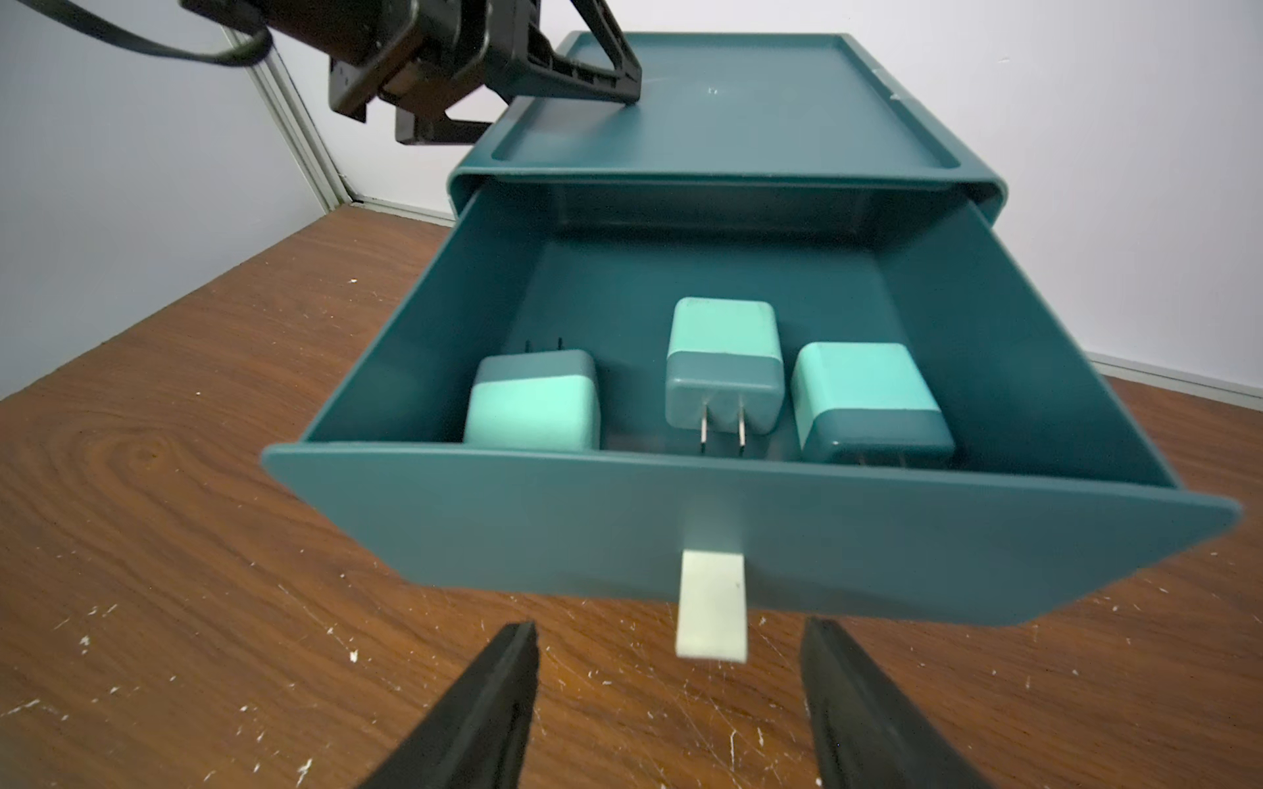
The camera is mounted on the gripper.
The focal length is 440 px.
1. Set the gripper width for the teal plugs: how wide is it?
4.0 cm
